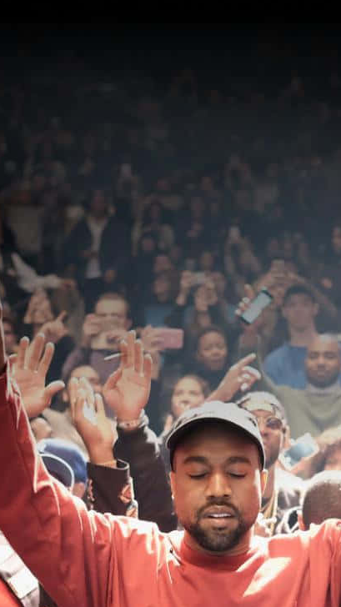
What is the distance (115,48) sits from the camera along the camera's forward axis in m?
3.51

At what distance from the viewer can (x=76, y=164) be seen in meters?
3.42

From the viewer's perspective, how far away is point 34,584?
304 cm

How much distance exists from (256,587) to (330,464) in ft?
2.36

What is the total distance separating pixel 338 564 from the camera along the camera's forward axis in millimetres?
2646

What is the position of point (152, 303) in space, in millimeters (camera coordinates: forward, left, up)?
(3363, 57, -1)

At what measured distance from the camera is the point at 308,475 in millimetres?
3247

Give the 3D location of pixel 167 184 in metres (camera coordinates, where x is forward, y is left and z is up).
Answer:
(3.40, 0.01, 0.38)

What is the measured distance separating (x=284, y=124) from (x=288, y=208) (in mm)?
282

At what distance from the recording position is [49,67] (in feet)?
11.4

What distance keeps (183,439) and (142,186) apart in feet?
3.18

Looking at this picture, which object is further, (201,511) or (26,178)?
(26,178)

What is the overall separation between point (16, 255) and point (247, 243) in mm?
726

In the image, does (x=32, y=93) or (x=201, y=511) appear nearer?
(x=201, y=511)

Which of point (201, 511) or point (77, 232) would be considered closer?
point (201, 511)

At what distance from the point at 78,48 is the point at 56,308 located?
87cm

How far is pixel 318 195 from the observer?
3.40 metres

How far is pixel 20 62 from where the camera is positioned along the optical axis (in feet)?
11.4

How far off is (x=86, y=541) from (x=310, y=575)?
0.56 meters

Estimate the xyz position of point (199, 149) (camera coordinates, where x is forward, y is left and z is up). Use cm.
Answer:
(344, -9, 50)

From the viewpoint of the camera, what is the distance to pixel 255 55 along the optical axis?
3511 mm
